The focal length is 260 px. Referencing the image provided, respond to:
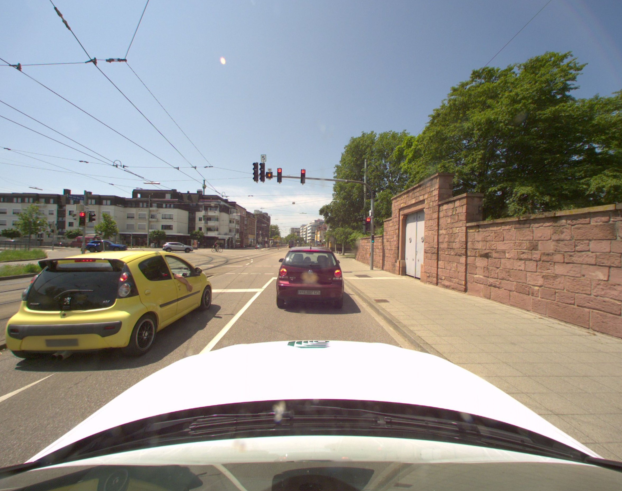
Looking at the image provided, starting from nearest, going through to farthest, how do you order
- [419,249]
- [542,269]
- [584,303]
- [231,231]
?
1. [584,303]
2. [542,269]
3. [419,249]
4. [231,231]

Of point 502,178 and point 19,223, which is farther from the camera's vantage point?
point 19,223

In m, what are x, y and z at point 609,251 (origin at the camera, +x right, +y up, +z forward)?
(4.51, -0.08, 4.00)

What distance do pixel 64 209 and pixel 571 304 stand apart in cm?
8617

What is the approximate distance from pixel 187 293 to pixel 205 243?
233 ft

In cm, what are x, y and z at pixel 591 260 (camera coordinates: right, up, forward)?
(450, -24, 425)

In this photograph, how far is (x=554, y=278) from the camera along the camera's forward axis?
486 centimetres

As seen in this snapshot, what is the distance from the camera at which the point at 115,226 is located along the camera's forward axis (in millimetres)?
62092

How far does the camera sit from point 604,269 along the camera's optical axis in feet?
13.4

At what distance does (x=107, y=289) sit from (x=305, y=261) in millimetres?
4988

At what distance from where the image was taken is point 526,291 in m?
5.46

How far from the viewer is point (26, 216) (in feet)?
169

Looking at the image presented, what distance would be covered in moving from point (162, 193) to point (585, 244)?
78.5 m

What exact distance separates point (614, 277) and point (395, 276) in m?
8.24

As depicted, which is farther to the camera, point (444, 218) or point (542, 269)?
point (444, 218)

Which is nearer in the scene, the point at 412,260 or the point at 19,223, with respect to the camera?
the point at 412,260

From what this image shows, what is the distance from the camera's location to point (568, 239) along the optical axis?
4.62 metres

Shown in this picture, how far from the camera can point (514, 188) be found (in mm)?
11996

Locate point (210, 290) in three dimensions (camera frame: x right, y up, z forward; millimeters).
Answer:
(-2430, -1078, 6124)

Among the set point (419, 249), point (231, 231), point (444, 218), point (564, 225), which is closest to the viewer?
point (564, 225)

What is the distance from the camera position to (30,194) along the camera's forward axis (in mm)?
60557

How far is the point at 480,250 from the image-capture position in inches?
268

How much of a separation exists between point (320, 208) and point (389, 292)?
872 inches
